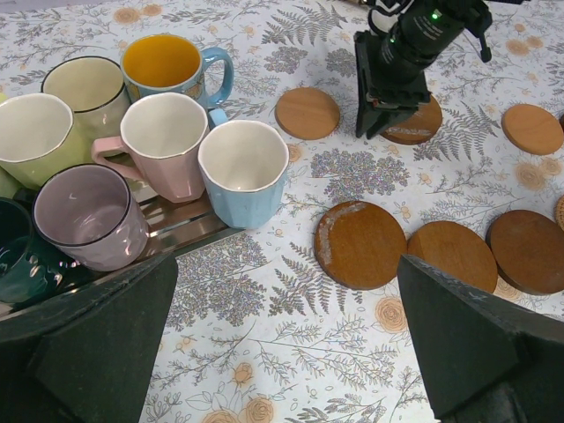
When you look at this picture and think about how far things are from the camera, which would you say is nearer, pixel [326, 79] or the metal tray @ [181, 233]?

The metal tray @ [181, 233].

